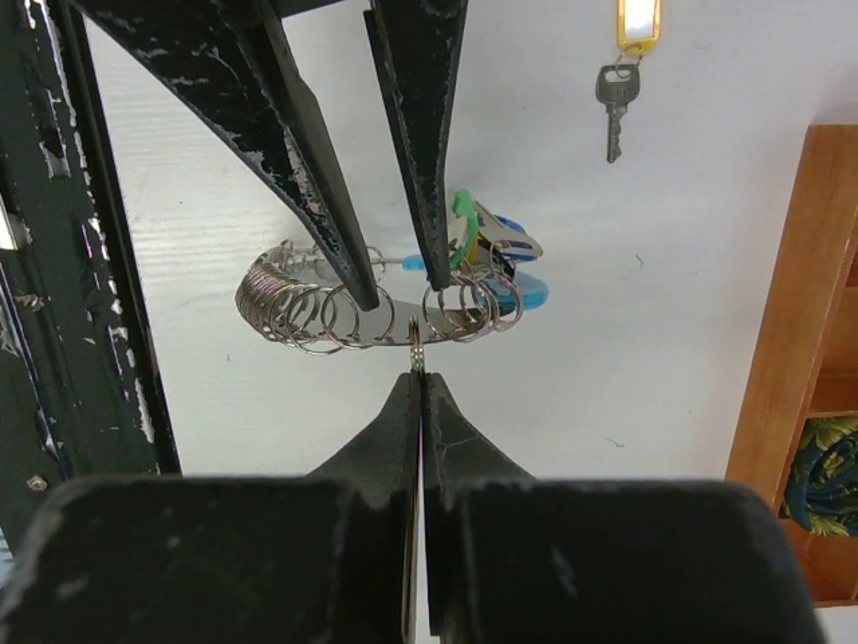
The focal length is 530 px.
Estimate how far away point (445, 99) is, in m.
0.098
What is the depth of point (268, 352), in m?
0.330
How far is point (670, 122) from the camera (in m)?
0.302
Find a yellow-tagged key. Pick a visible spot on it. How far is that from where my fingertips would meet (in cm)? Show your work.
Where the fingertips would meet: at (422, 383), depth ≈ 14.9 cm
Yellow-tagged key: at (633, 20), depth ≈ 27.7 cm
Forward = object depth - fingertip depth = 27.7 - 14.9 = 12.8 cm
Right of the fingertips ≈ 11.1 cm
Down from the fingertips ≈ -17.9 cm
Straight-line distance = √(forward² + right² + down²) = √(12.8² + 11.1² + (-17.9)²) = 24.6 cm
